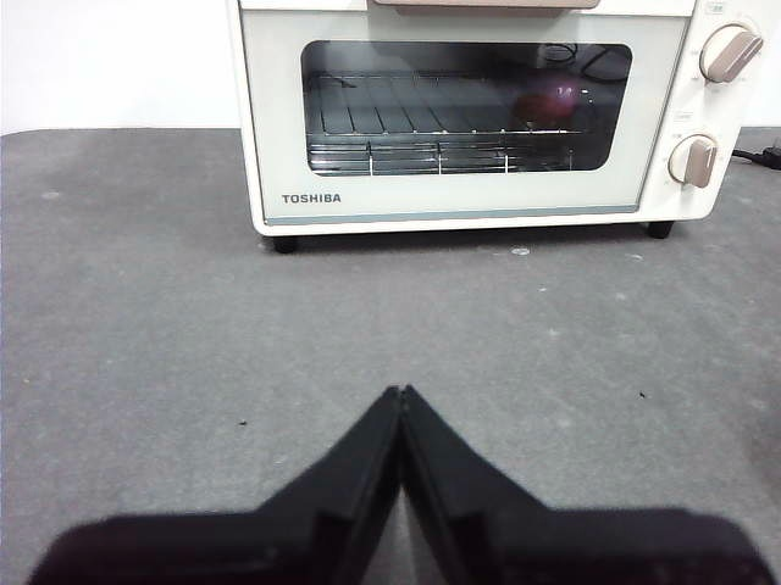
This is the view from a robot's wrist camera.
The lateral shift required before the jaws line up with the oven @ <638, 146> is 17.5 centimetres right.
The image puts the oven @ <638, 146> at a depth of 41.0 centimetres.
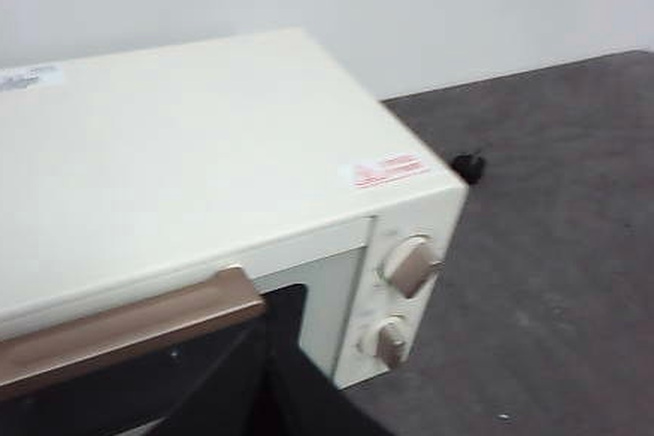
The lateral shift required before the jaws line up with the handle @ <12, 368> is 10.7 centimetres left.
The image puts the handle @ <12, 368> at a depth of 28.6 centimetres.
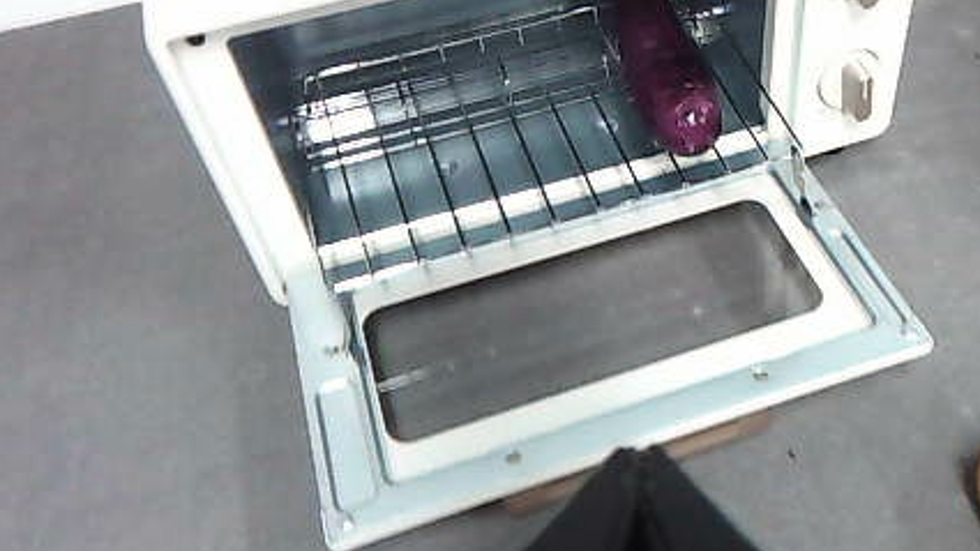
The lateral shift required before the jaws line up with the eggplant @ <674, 86> is 1.7 centimetres right.
The image puts the eggplant @ <674, 86> at a depth of 53.2 centimetres.
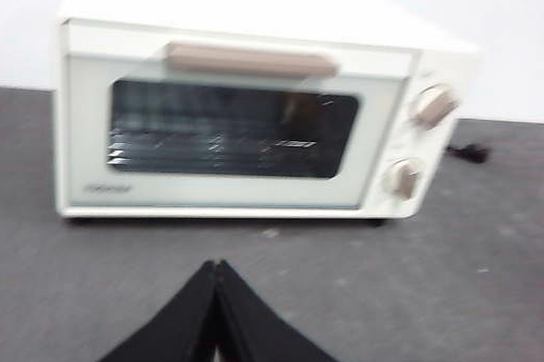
The lateral shift required before the jaws line up with the handle @ <184, 56> is 2.4 centimetres left.
The image puts the handle @ <184, 56> at a depth of 35.4 centimetres.
